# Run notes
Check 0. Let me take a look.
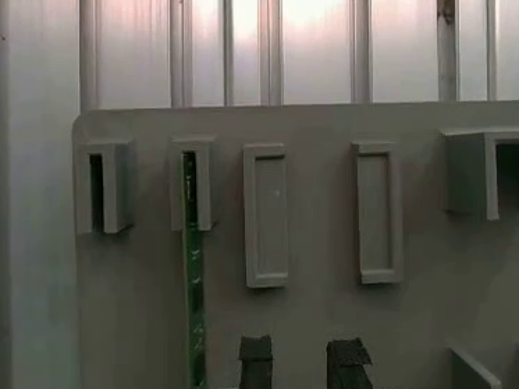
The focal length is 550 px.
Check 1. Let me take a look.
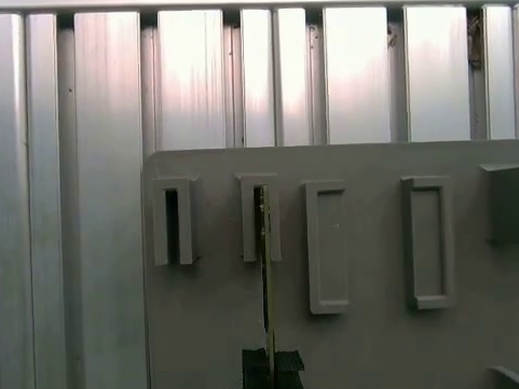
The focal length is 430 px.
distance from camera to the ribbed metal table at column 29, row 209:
8 in
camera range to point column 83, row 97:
8 in
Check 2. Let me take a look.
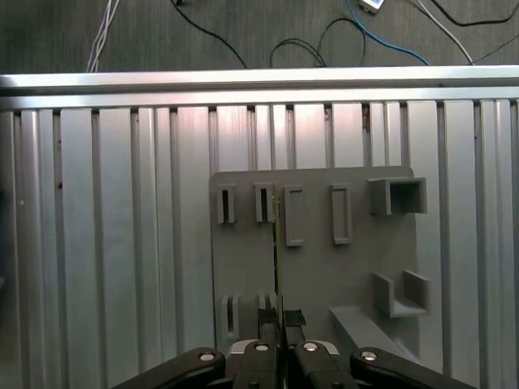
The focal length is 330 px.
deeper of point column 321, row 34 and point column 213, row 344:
point column 321, row 34
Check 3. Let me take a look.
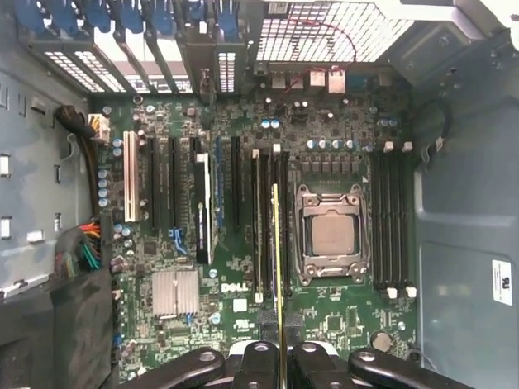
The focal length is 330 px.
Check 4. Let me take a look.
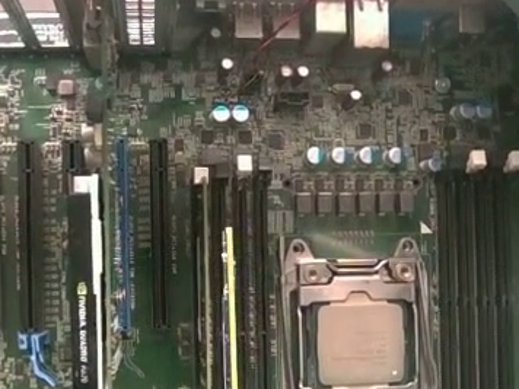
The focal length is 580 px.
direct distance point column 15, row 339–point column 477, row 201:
9 in
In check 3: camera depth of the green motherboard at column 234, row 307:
13 in
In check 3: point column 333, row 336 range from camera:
13 in
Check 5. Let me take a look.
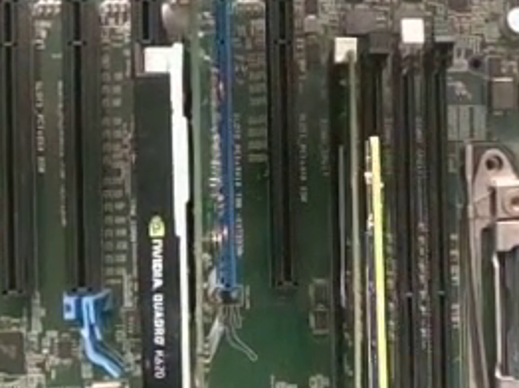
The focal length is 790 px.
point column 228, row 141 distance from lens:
9 in
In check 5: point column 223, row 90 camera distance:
10 in
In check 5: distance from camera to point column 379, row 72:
9 in
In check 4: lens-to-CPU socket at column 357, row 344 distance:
11 in
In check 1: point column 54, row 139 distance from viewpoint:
8 in
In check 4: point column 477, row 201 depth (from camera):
12 in
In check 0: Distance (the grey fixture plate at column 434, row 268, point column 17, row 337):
7 in
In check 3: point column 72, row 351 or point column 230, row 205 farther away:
point column 230, row 205
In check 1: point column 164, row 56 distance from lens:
8 in
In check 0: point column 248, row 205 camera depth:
9 in
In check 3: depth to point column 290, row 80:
13 in
